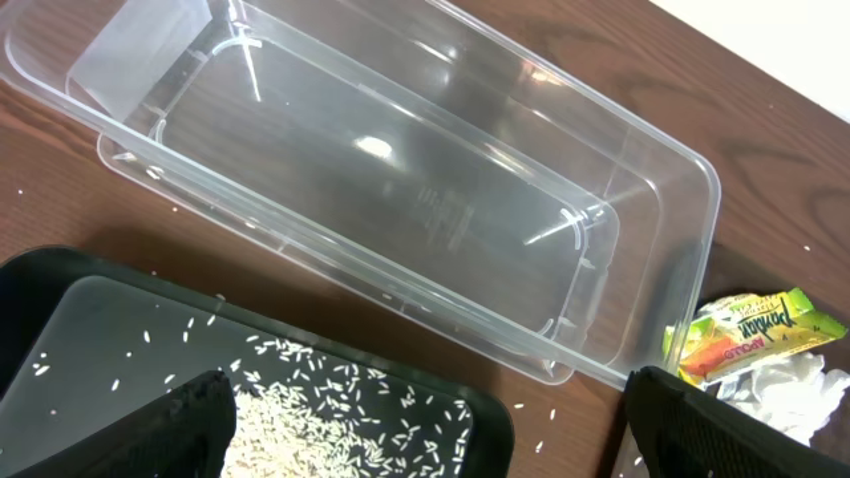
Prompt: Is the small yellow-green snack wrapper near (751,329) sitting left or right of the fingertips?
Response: right

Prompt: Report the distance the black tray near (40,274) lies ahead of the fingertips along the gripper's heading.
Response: 0.116m

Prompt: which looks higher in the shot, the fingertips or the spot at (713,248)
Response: the spot at (713,248)

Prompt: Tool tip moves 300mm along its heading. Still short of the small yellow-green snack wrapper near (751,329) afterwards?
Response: no

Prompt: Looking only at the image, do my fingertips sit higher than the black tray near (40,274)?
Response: no

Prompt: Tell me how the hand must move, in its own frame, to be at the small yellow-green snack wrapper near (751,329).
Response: 0.242m right; 0.129m down; 0.188m forward

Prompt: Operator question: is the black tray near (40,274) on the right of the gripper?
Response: no

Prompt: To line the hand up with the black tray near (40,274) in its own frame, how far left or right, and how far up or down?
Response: 0.197m left; 0.039m down

